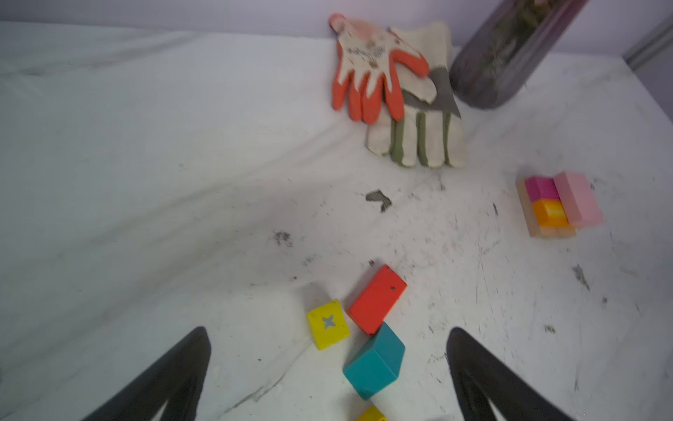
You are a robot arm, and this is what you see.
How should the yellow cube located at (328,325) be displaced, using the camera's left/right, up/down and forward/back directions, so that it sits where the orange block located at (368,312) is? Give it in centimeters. 3.8 to the right, 0.1 up, 2.3 forward
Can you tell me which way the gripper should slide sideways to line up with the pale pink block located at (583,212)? right
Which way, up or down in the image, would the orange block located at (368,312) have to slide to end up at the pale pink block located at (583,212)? up
